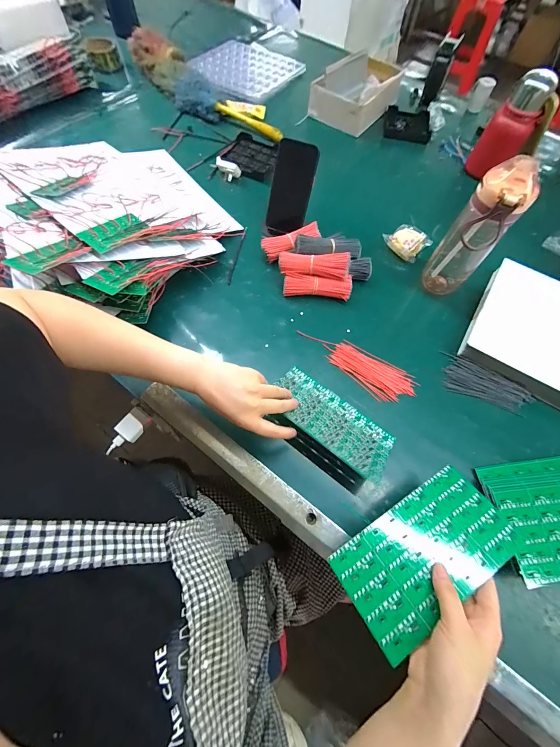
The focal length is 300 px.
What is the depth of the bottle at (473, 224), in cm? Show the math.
Opposite edges: (534, 158), (422, 287)
Real size ≈ 27.2 cm
Size in pixels = √((534 − 422)² + (287 − 158)²) = 171 px
Distance = focal length × real size / size in pixels = 300 × 27.2 / 171 = 47.7 cm
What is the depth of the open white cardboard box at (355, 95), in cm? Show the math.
Opposite edges: (315, 78), (386, 110)
Real size ≈ 20.4 cm
Size in pixels = √((386 − 315)² + (110 − 78)²) = 78 px
Distance = focal length × real size / size in pixels = 300 × 20.4 / 78 = 78.5 cm
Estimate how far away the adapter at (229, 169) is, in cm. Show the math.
Opposite edges: (217, 156), (238, 179)
Real size ≈ 6.8 cm
Size in pixels = √((238 − 217)² + (179 − 156)²) = 31 px
Distance = focal length × real size / size in pixels = 300 × 6.8 / 31 = 65.8 cm
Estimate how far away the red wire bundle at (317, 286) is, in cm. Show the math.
Opposite edges: (283, 286), (352, 288)
Real size ≈ 12.3 cm
Size in pixels = √((352 − 283)² + (288 − 286)²) = 69 px
Distance = focal length × real size / size in pixels = 300 × 12.3 / 69 = 53.5 cm
